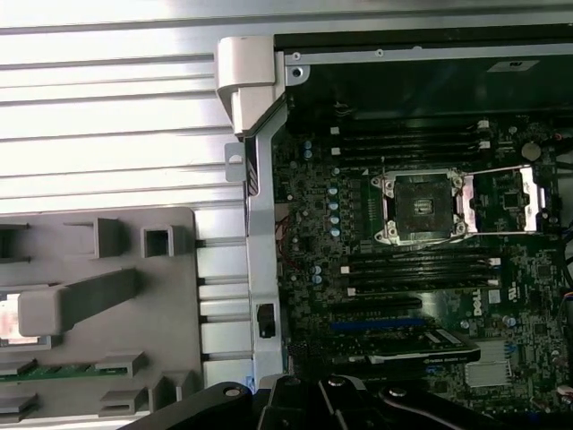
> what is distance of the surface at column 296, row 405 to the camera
Roughly 9.8 centimeters
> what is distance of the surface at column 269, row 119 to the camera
Roughly 22.3 centimeters
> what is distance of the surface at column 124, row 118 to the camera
Roughly 37.7 centimeters
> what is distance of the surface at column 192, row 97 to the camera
Roughly 37.9 centimeters
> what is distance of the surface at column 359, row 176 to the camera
Roughly 35.7 centimeters
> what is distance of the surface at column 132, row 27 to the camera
Roughly 38.0 centimeters
